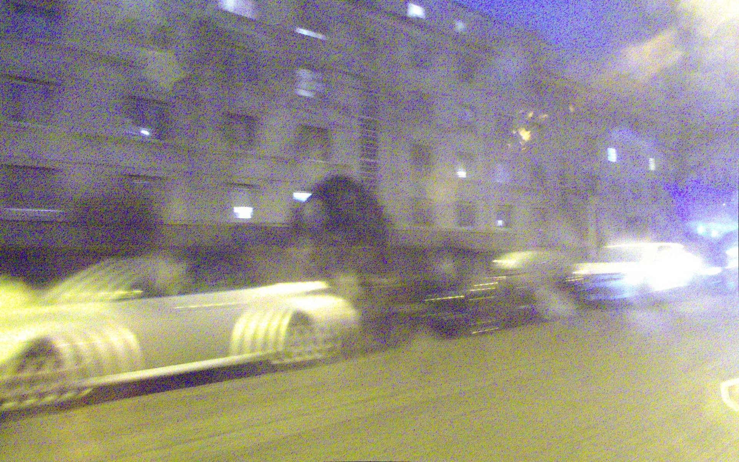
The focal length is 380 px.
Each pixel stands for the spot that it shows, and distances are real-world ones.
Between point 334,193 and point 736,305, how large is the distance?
438 inches

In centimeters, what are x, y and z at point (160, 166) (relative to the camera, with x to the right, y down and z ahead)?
(-865, -265, 1546)

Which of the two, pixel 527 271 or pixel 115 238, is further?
pixel 115 238

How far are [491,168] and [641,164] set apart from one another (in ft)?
67.4

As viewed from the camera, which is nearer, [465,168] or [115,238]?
[115,238]

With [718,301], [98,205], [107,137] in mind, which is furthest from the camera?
[107,137]

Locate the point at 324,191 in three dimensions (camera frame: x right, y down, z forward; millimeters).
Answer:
(-1695, -1421, 13374)

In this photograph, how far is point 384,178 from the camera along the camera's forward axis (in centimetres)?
2124

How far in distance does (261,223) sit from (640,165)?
35900mm

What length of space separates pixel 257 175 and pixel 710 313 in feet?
52.8

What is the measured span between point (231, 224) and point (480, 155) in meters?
16.3

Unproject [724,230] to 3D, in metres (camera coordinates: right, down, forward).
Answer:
(42.83, -0.39, 46.12)

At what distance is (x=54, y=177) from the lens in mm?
13861

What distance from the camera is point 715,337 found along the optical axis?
5734mm

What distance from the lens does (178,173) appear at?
15.8m

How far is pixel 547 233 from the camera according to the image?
28.3m

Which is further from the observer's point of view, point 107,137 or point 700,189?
point 700,189

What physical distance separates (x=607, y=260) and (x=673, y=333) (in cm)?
353

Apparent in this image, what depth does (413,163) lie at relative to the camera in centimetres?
2223

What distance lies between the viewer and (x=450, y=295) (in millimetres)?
6228

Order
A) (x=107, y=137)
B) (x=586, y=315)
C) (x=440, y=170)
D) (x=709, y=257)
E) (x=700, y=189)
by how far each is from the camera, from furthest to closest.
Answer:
(x=700, y=189) → (x=440, y=170) → (x=107, y=137) → (x=709, y=257) → (x=586, y=315)

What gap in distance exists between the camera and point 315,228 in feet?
42.3

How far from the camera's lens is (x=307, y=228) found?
1298 cm
